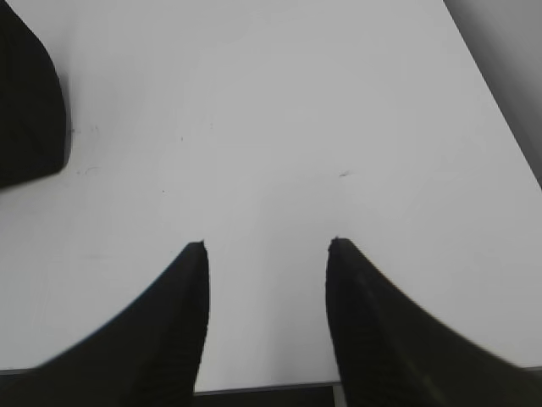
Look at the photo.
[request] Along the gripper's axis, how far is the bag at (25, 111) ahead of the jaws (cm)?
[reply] 26.3 cm
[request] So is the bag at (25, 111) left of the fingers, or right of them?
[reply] left
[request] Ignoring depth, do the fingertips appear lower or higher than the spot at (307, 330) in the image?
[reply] higher
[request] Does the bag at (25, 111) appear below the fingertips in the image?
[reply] no
